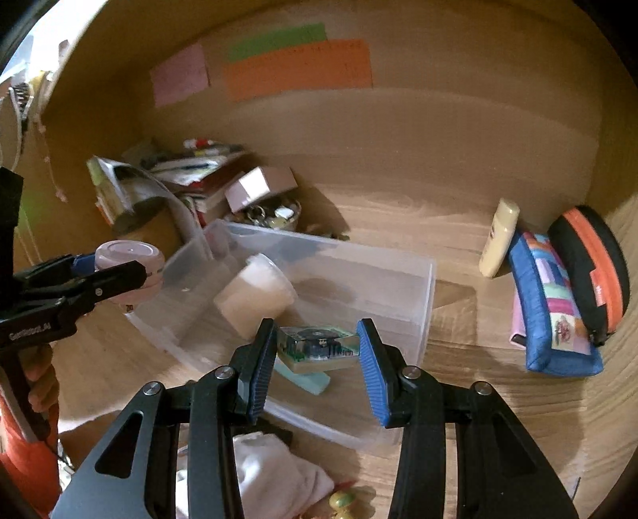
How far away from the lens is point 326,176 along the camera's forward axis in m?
0.323

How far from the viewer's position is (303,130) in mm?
290

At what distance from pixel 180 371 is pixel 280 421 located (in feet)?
0.408

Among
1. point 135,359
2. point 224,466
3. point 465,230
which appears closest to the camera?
point 224,466

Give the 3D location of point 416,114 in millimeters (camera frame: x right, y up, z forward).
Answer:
(114, 172, 225)

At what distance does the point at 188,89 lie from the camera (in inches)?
11.20

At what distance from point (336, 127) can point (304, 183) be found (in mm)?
98

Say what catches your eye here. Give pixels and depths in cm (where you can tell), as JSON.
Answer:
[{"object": "cream bottle", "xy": [499, 240], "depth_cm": 22.7}, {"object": "blue pouch", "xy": [554, 319]}, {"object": "white lidded tub", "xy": [255, 296], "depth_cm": 21.4}, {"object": "orange-black case", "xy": [590, 272]}, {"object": "clear plastic container", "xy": [423, 296]}, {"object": "small clear electronic gadget", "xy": [315, 343]}]

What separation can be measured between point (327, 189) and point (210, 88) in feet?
0.810

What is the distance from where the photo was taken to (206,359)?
0.230 metres

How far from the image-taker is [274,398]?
19.6 centimetres

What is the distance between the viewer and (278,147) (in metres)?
0.318

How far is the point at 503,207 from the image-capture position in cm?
21.1

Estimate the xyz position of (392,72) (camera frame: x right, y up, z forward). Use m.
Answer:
(0.085, 0.215, 0.201)

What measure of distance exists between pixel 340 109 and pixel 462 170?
0.165 meters

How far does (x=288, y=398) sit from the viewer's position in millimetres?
195

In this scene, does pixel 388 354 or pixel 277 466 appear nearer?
pixel 388 354

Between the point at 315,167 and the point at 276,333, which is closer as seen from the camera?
the point at 276,333
